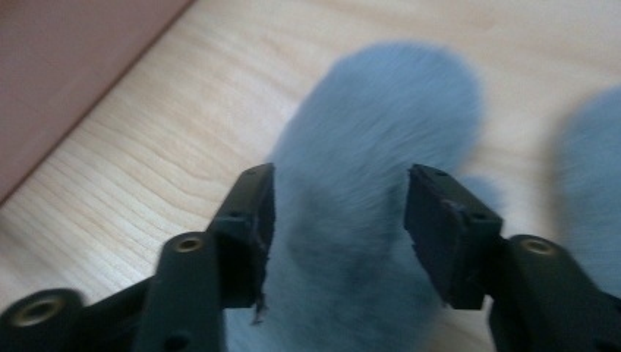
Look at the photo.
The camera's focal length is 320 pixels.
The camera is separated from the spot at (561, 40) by seventeen centimetres.
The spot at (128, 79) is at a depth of twenty-one centimetres.
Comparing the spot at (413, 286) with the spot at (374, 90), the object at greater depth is the spot at (374, 90).
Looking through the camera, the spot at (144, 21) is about twenty centimetres away.
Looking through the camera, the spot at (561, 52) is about seventeen centimetres away.
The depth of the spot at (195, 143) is eighteen centimetres.
